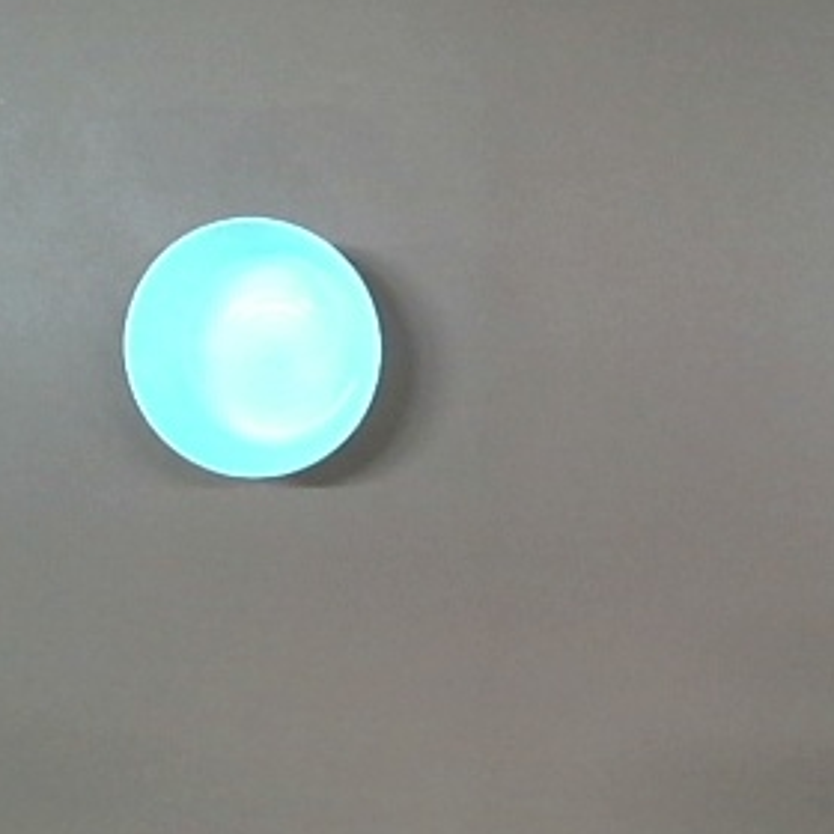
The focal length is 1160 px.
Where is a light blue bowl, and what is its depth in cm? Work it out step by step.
Pixel: (254, 332)
Edges: (251, 218), (251, 478)
Apparent size = 478 - 218 = 260 px
Real size ≈ 12.2 cm
Depth = focal length × real size / apparent size = 1160 × 12.2 / 260 = 54.4 cm
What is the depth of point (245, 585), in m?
0.580
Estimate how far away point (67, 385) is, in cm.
57.7
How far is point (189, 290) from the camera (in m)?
0.547
